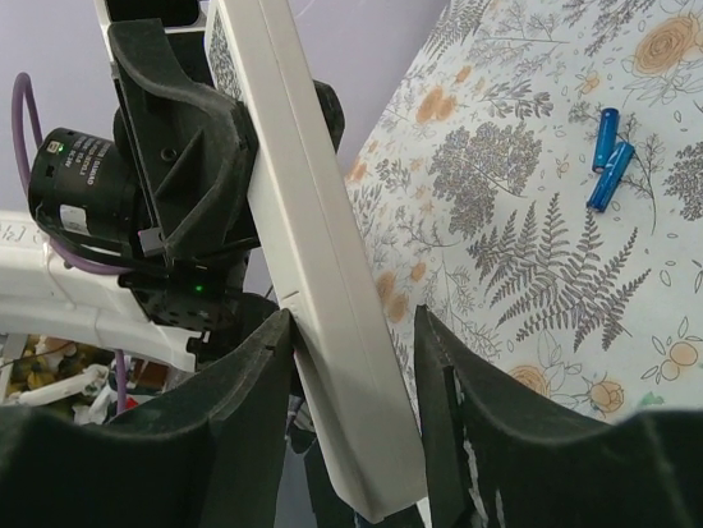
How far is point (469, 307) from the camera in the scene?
379 mm

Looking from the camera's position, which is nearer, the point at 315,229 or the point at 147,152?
the point at 315,229

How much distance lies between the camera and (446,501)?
7.9 cm

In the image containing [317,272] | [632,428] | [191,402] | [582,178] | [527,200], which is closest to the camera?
[632,428]

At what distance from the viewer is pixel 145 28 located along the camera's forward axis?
0.668ft

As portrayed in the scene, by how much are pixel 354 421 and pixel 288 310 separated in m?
0.037

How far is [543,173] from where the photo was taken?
36.0 centimetres

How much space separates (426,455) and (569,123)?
0.323m

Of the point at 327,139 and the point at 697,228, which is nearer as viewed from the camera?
the point at 327,139

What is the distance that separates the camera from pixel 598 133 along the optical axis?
31.5 cm

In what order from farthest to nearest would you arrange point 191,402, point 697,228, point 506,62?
1. point 506,62
2. point 697,228
3. point 191,402

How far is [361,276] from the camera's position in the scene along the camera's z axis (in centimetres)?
12.8

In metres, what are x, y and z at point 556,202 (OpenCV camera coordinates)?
(0.140, -0.042, 0.339)

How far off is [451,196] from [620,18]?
0.185 metres

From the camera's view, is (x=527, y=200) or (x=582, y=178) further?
(x=527, y=200)

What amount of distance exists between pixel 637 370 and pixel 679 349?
2.3 cm

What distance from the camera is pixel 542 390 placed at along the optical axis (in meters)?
0.295

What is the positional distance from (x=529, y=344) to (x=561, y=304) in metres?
0.032

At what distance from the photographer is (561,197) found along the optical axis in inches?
13.23

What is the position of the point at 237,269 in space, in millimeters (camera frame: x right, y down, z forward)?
(-79, 3, 348)

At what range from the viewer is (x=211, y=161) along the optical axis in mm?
162

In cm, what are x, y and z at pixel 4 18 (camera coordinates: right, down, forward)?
(-38.9, -27.5, 56.0)

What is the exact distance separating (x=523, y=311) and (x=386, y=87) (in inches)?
17.75
